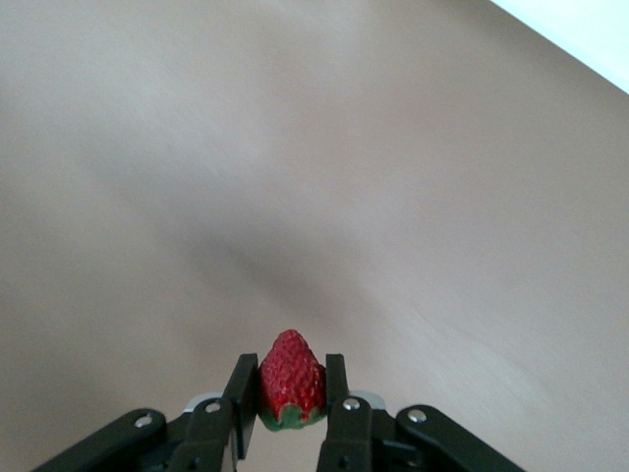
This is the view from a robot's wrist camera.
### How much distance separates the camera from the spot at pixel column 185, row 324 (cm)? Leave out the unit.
29.5

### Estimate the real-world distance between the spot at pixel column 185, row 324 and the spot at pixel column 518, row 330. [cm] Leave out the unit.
24.9

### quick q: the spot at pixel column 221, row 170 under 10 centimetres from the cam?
nope

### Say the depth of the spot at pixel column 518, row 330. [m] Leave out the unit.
0.272

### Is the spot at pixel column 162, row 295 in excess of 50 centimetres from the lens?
nope

